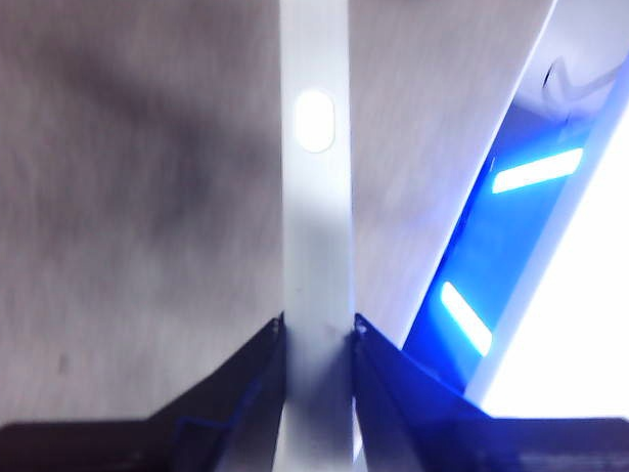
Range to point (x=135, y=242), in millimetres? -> 230 mm.
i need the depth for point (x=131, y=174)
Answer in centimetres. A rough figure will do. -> 23 cm.
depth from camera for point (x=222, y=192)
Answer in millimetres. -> 227 mm.
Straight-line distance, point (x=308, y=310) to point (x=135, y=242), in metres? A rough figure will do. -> 0.14 m.
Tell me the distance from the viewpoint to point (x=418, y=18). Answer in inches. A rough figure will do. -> 9 in.
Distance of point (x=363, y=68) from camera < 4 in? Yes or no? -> No.
